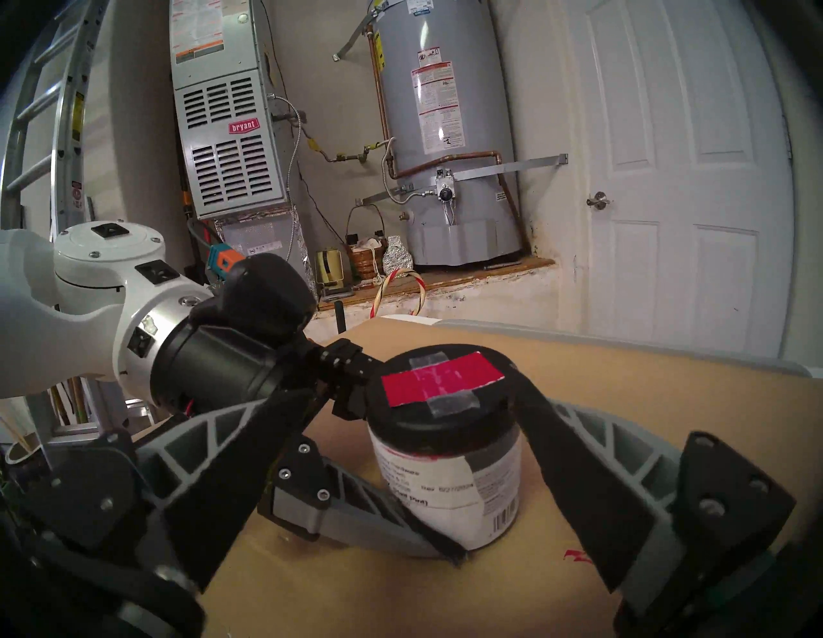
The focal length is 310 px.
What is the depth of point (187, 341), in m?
0.15
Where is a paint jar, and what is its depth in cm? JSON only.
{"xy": [444, 430], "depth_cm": 11.2}
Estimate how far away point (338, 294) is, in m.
1.40
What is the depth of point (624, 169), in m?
1.01
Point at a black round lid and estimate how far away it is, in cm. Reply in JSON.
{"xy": [410, 428], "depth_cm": 11.5}
